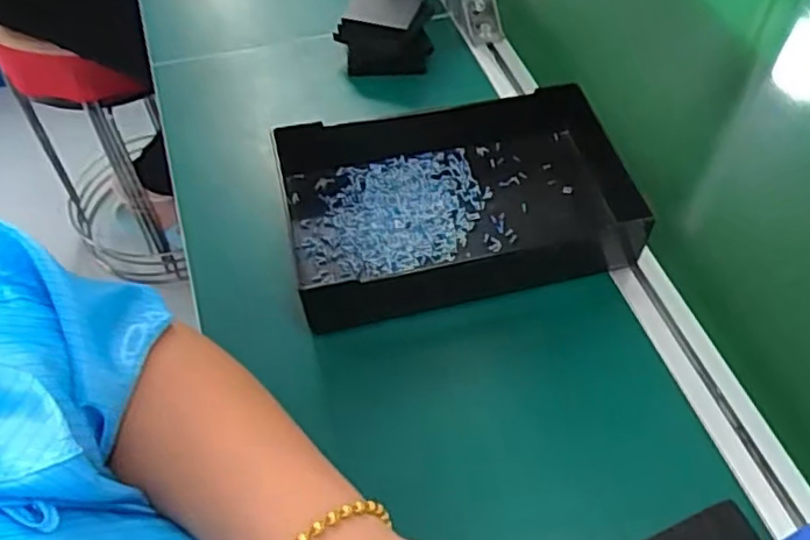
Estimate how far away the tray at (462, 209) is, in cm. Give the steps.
Endpoints: (291, 252), (640, 192)
True size: about 27.5 cm
Size in pixels = sqrt((640 - 291)^2 + (252 - 192)^2) = 354 px
Focal length: about 710 px
Distance from the camera = focal length * true size / size in pixels = 710 * 27.5 / 354 = 55.2 cm
